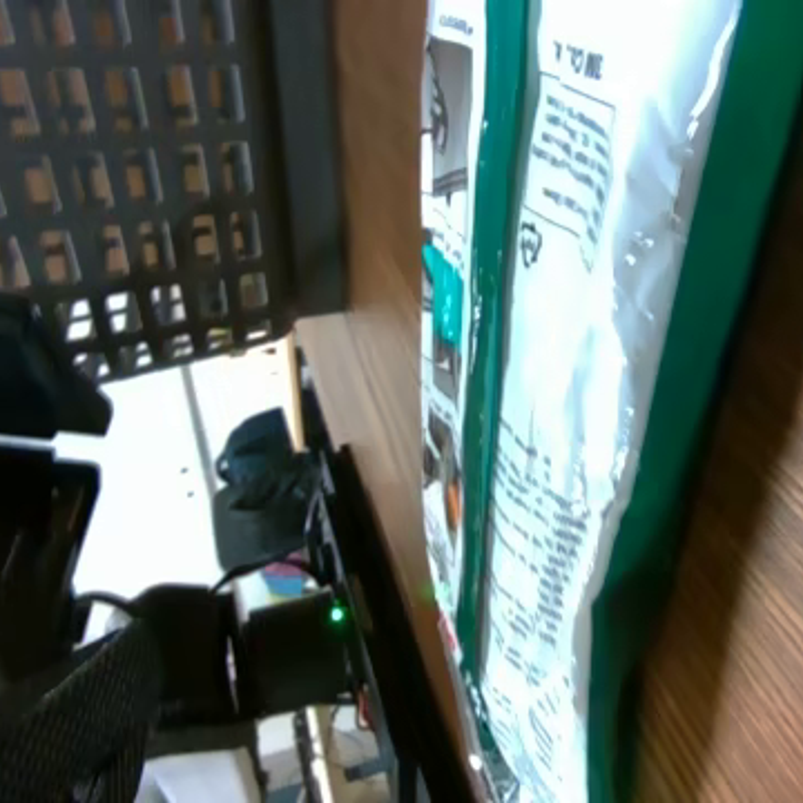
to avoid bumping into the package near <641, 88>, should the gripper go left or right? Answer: left
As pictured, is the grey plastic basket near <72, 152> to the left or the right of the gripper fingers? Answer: left
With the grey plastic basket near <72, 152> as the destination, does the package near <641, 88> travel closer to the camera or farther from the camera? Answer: farther
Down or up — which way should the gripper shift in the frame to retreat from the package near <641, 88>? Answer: down
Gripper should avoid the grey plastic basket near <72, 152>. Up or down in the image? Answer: down
